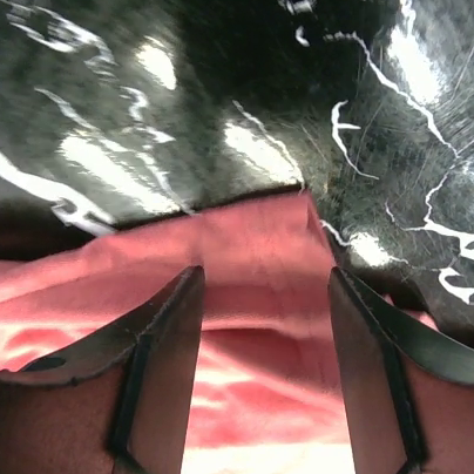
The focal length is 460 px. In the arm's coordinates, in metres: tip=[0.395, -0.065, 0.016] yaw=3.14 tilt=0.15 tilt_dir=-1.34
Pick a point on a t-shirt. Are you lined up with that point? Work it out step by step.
T-shirt: pixel (254, 236)
Spot straight below the gripper: (265, 267)
Error right in the picture ≈ -0.003 m
Error up in the picture ≈ 0.014 m
Picture right, in the arm's axes = (cos(yaw), sin(yaw)) = (cos(3.14), sin(3.14)) = (-1.000, 0.002)
Picture up, in the arm's axes = (-sin(yaw), cos(yaw)) = (-0.002, -1.000)
Move = error right * picture right + error up * picture up = -0.003 * (-1.000, 0.002) + 0.014 * (-0.002, -1.000) = (0.003, -0.014) m
Target = tip + move = (0.395, -0.065) + (0.003, -0.014) = (0.398, -0.079) m
Length of the move = sqrt(0.003^2 + (-0.014)^2) = 0.014 m
Lined up (within 0.02 m)? 0.014 < 0.02, so yes
